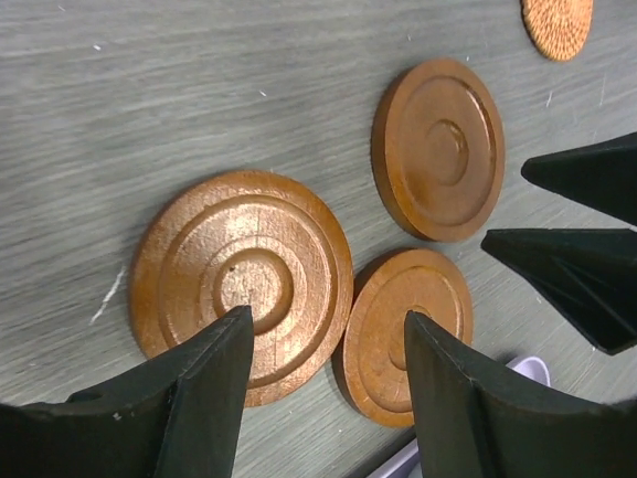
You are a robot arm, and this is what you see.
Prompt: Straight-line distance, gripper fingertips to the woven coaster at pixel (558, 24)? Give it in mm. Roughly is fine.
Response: 323

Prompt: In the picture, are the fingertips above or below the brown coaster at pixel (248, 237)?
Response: below

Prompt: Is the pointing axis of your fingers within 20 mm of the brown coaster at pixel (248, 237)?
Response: nope

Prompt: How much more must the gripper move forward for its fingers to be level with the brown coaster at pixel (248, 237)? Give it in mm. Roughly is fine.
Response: 53

